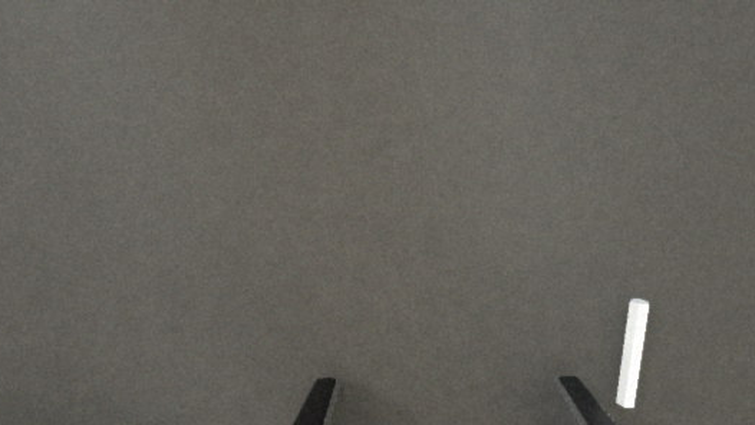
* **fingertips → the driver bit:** 55 mm
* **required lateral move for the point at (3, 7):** left
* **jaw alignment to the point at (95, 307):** 100 mm left; 32 mm up
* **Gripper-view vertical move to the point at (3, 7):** up
